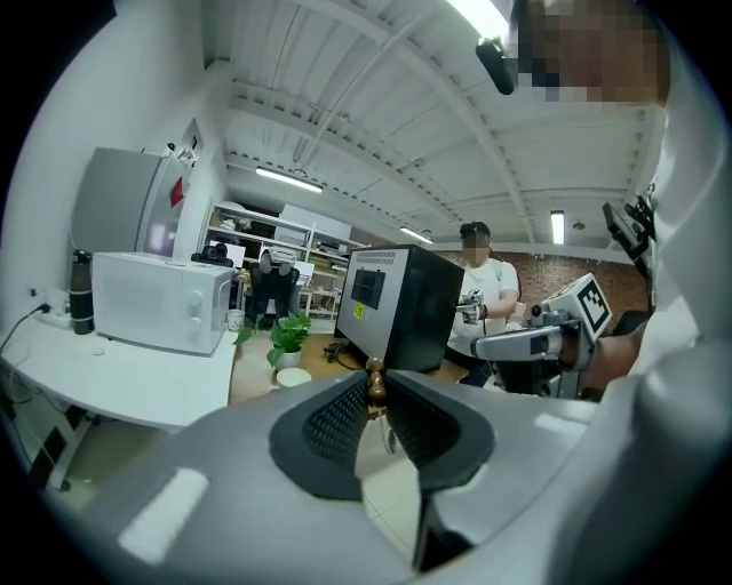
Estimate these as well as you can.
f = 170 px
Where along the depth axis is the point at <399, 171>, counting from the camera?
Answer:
2.5 m.
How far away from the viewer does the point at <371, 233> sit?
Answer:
5.0 m.
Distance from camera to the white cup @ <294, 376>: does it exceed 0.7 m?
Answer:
No.
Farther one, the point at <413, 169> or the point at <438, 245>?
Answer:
The point at <438, 245>.
